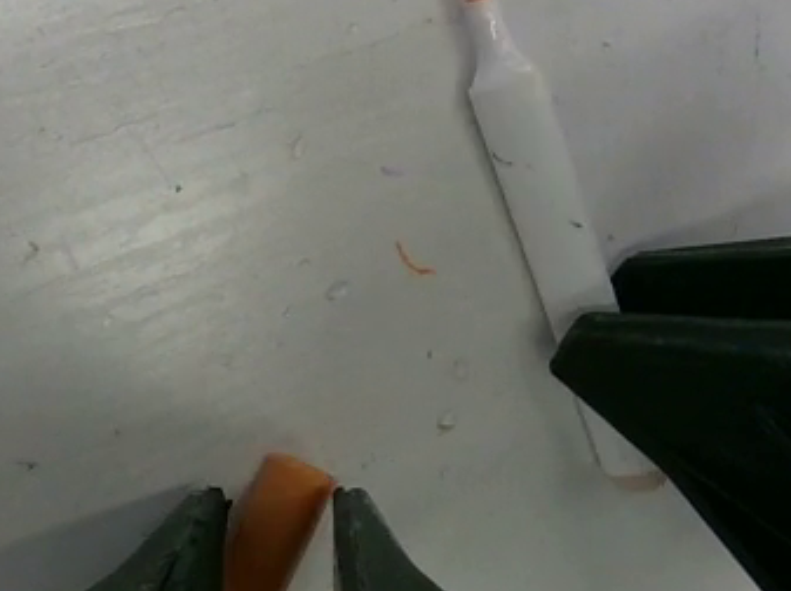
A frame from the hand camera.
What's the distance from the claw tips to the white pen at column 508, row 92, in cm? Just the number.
8.1
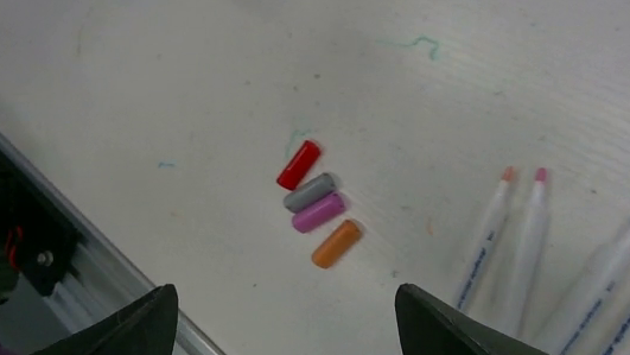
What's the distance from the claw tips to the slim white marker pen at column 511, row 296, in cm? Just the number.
13.0
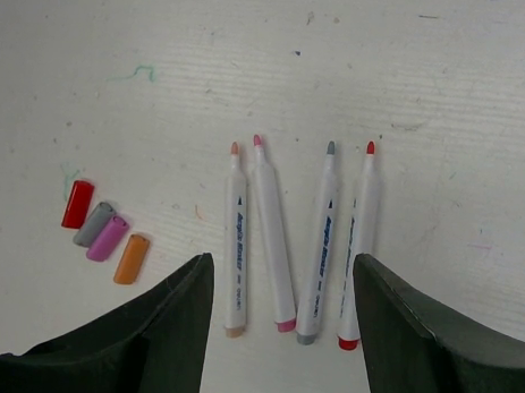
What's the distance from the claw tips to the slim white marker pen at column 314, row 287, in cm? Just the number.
10.5
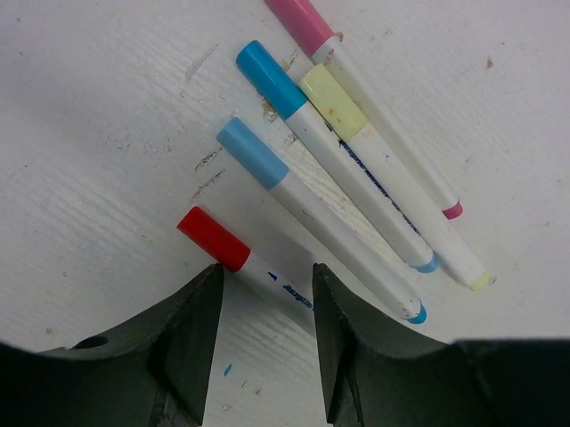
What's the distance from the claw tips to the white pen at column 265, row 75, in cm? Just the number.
8.0
